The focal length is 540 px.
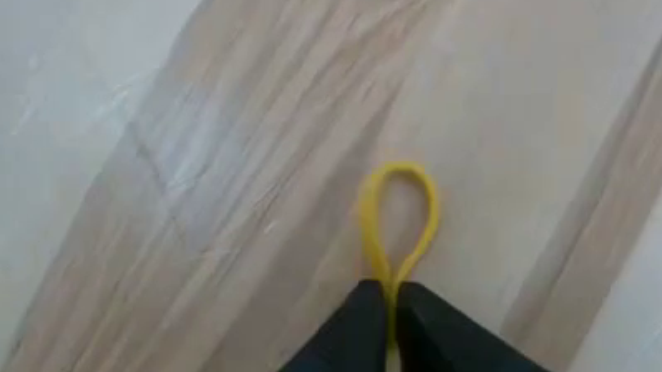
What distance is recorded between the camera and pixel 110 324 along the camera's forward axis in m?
0.10

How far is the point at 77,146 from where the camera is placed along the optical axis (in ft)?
0.35

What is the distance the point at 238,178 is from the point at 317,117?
0.02m

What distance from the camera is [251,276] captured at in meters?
0.10

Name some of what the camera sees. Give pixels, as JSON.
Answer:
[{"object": "yellow rubber band", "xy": [399, 221]}]

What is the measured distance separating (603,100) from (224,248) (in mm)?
81

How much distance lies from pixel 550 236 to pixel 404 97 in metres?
0.04

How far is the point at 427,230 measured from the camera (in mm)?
103

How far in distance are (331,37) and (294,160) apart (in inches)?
1.02

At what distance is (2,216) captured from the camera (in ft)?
0.34

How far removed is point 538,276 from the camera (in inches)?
4.06

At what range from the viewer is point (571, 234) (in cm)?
10.4

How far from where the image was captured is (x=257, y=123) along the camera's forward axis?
10.7cm

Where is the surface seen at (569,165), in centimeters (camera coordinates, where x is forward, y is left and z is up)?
(10.6, -4.8, 0.4)

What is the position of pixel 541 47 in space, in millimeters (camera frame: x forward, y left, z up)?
(109, -43, 28)
